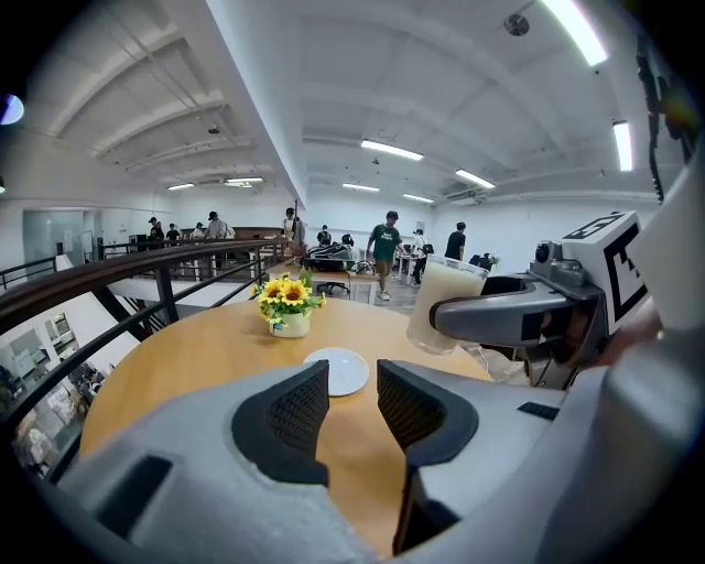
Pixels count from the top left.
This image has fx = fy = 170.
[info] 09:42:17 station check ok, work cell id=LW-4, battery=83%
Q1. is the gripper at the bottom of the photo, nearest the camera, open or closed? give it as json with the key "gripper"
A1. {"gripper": "open"}

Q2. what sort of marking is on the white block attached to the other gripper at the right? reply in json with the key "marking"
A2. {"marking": "black and white square marker pattern"}

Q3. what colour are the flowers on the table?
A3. mostly yellow

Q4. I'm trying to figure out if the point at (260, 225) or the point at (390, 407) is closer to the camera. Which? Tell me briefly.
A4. The point at (390, 407), it seems.

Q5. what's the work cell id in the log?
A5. the work cell id is LW-4.

